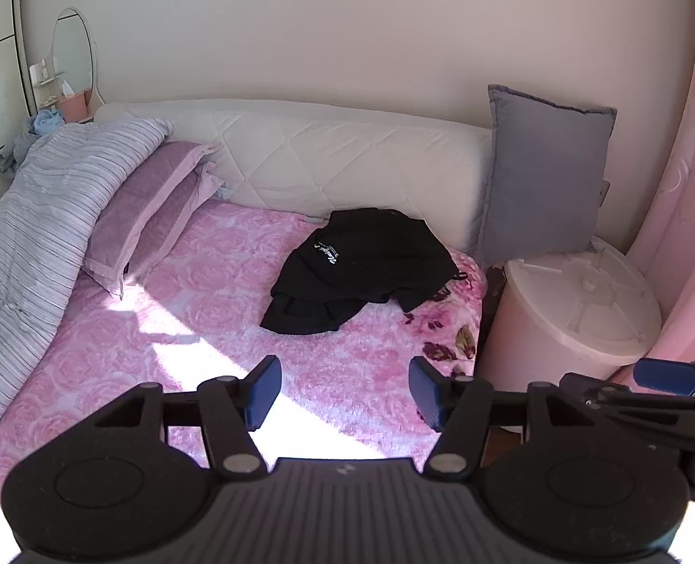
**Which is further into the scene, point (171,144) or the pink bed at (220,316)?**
Point (171,144).

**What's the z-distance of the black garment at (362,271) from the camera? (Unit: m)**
0.718 meters.

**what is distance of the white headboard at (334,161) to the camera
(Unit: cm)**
82.1 centimeters.

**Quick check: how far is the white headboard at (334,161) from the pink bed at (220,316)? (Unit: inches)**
17.6 inches.

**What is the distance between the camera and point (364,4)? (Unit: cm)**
71.0 centimeters.

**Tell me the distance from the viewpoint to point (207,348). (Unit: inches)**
24.9 inches.

